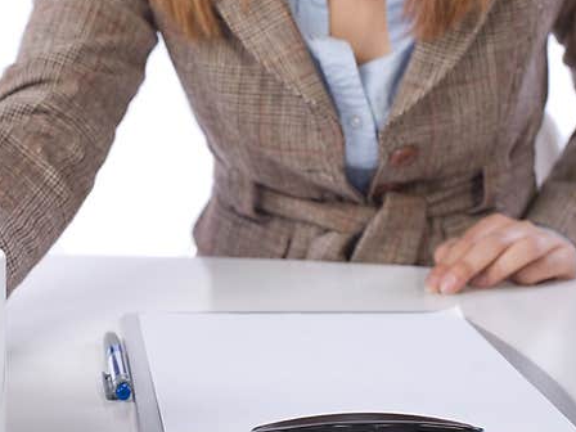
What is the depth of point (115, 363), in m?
0.759
